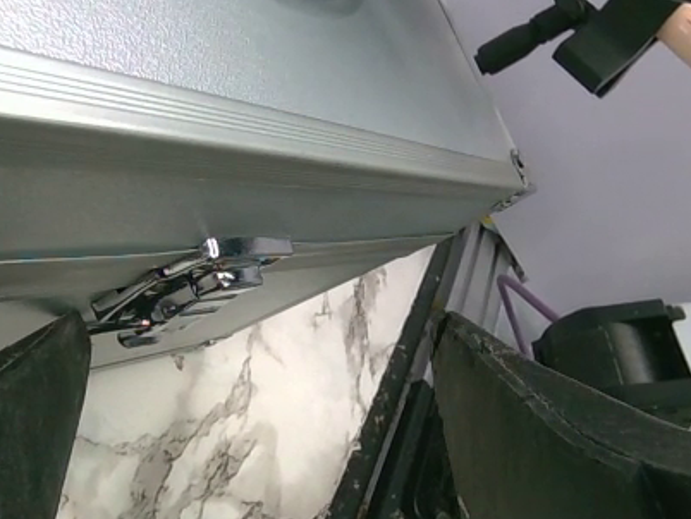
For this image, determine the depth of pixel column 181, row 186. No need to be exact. It's 10 cm away.
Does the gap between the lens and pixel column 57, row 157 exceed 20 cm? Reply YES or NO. NO
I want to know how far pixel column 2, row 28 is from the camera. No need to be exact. I'd say 7 cm.
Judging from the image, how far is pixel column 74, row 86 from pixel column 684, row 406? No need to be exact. My estimate is 38 cm.
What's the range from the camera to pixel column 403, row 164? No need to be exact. It's 14 cm away.
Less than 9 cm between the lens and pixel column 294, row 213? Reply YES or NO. NO
